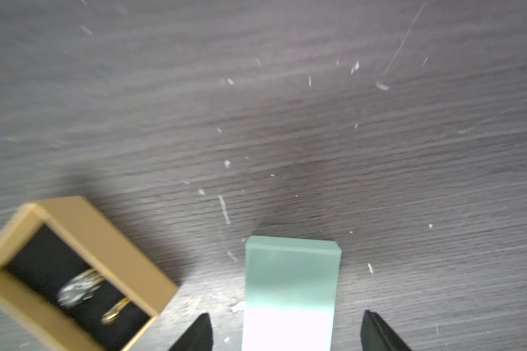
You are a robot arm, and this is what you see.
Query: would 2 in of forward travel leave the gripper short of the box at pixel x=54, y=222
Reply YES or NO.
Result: NO.
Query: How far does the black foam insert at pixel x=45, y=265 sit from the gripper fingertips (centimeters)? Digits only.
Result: 14.5
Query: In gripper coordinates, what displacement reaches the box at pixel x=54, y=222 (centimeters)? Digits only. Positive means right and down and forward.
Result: [-11.6, -3.0, 2.6]
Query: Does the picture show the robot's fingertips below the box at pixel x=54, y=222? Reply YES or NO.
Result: YES.
